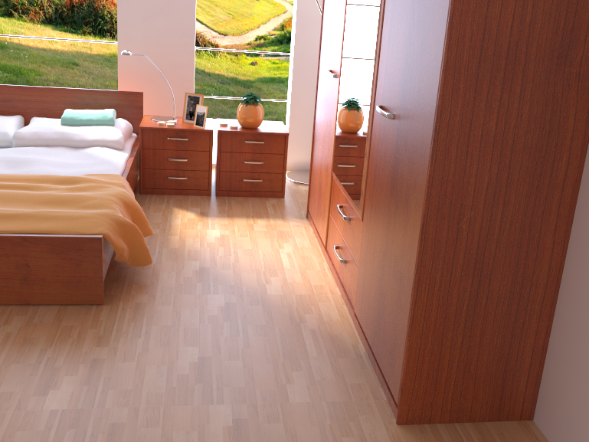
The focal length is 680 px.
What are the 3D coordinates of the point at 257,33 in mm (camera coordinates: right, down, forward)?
(-355, -1819, 6555)

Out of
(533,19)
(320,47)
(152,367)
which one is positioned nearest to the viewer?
(533,19)

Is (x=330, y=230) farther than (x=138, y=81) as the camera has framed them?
No

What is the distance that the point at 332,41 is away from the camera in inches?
133

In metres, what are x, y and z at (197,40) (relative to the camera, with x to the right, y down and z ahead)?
(-0.94, -1.75, 6.61)

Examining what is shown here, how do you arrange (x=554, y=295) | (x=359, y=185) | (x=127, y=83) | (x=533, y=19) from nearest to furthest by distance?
1. (x=533, y=19)
2. (x=554, y=295)
3. (x=359, y=185)
4. (x=127, y=83)

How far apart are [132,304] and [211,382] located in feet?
2.20

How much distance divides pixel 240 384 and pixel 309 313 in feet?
1.99

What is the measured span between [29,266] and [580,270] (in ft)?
6.64

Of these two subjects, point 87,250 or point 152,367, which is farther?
point 87,250

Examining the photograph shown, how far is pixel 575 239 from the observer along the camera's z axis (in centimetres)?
198

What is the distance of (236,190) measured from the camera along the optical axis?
4308 millimetres

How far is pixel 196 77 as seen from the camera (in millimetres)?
6725

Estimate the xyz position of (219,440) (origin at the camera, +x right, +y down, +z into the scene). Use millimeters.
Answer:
(-221, 650, 2040)

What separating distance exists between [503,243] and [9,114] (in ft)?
11.6

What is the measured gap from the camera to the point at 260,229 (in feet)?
12.4

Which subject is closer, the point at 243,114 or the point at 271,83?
the point at 243,114

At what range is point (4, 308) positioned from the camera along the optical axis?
108 inches

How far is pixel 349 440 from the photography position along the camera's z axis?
81.6 inches

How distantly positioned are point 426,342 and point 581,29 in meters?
1.00

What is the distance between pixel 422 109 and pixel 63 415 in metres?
1.42

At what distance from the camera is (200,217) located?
12.8 ft

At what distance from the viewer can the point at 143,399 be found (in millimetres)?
2213
